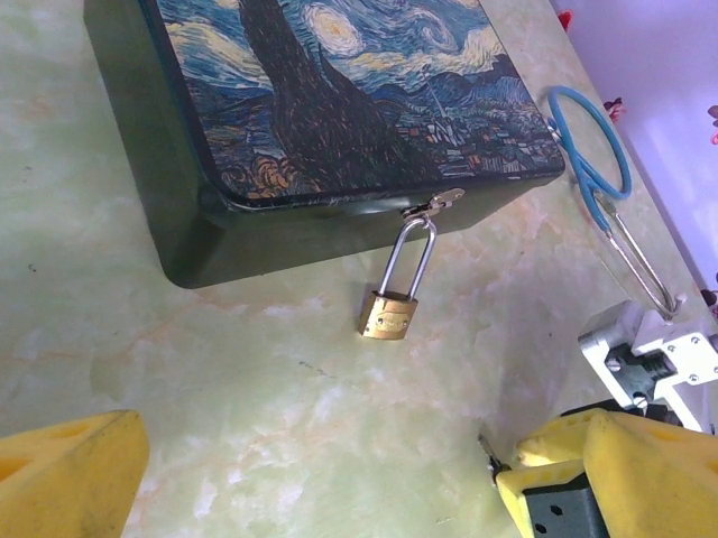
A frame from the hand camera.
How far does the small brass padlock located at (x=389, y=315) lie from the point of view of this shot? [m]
Around 0.249 metres.

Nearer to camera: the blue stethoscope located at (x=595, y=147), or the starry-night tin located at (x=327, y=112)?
The starry-night tin.

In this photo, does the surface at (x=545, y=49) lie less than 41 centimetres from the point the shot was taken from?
No.

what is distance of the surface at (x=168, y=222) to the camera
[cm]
Around 18.8 centimetres.

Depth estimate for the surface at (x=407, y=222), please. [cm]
Around 23.6 centimetres.

